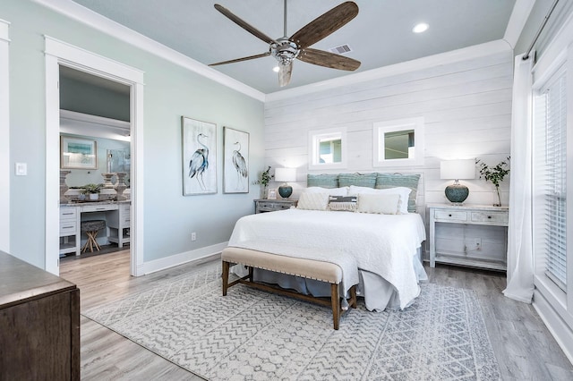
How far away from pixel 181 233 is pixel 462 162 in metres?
3.90

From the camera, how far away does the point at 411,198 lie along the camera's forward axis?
3.99 m

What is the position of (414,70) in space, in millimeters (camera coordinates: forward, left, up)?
(4160, -1887, 1781)

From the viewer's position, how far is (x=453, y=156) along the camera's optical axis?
3.94 meters

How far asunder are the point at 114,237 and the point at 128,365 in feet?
13.8

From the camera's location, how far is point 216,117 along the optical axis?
4.55 metres

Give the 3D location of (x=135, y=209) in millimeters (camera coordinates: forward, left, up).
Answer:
(3443, 1847, -236)

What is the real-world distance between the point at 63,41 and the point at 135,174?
148 centimetres

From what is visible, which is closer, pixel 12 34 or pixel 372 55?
pixel 12 34

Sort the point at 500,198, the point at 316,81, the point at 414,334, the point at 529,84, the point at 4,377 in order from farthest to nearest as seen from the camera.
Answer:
1. the point at 316,81
2. the point at 500,198
3. the point at 529,84
4. the point at 414,334
5. the point at 4,377

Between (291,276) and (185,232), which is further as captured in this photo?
(185,232)

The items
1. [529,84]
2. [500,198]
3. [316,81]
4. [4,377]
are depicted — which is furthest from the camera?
[316,81]

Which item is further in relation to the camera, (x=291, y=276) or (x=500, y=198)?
(x=500, y=198)

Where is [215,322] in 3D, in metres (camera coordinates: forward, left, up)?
(2.29, 0.58, -1.07)

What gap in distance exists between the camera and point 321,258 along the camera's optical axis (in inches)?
91.6

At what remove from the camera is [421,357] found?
1.81 metres

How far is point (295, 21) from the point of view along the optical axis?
10.2 ft

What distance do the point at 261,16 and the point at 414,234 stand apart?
284 cm

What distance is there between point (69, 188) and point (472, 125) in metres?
6.51

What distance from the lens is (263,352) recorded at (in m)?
1.88

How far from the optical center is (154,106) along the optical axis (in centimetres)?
363

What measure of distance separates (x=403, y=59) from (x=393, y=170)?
1.61 meters

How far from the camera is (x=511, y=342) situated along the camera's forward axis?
6.44ft
